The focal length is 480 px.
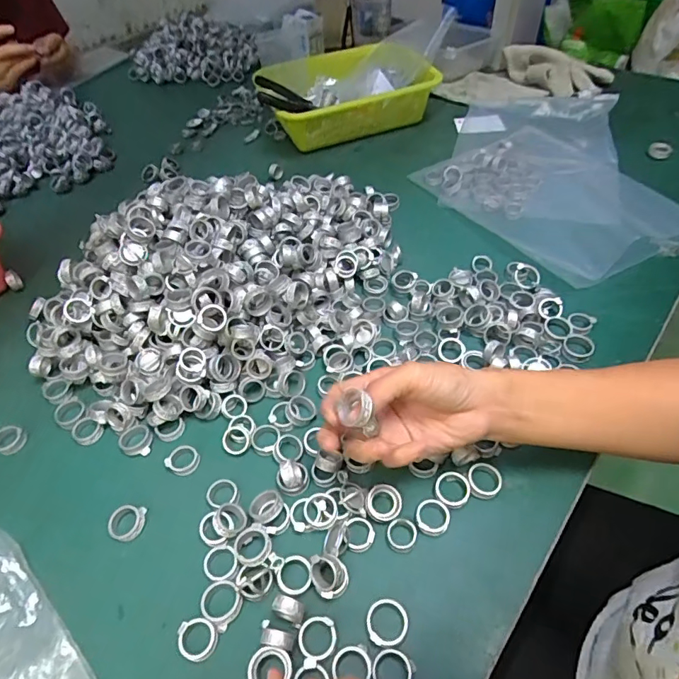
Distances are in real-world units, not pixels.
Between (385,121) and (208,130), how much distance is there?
309 mm

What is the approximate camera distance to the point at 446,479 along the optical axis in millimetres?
392

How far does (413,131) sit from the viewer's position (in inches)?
30.99

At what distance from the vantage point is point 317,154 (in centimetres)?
75.2

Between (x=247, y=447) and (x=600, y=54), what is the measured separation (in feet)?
5.93

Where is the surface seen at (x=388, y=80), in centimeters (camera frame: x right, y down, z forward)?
(8.1, -42.6, 79.3)

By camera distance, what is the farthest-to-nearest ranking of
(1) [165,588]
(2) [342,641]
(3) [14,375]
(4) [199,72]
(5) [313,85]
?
(4) [199,72] → (5) [313,85] → (3) [14,375] → (1) [165,588] → (2) [342,641]

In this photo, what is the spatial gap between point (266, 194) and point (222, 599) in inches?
16.61

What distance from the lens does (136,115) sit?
38.07 inches

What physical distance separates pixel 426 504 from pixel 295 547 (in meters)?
0.11

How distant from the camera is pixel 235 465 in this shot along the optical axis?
16.43 inches

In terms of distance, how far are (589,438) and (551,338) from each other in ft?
0.47

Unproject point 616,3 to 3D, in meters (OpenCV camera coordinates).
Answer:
(0.884, -1.072, 1.537)

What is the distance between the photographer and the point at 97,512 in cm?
39.7

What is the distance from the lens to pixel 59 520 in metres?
0.40

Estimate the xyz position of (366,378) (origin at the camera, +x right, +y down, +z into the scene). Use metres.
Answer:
(0.020, 0.029, 0.359)

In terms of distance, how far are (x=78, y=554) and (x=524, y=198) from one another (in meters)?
0.62

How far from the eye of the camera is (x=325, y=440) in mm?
331

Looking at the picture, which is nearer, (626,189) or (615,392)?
(615,392)

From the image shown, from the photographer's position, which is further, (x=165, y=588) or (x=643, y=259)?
(x=643, y=259)

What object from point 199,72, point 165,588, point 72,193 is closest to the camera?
point 165,588

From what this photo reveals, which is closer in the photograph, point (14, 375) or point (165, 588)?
point (165, 588)

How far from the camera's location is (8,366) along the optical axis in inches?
20.10
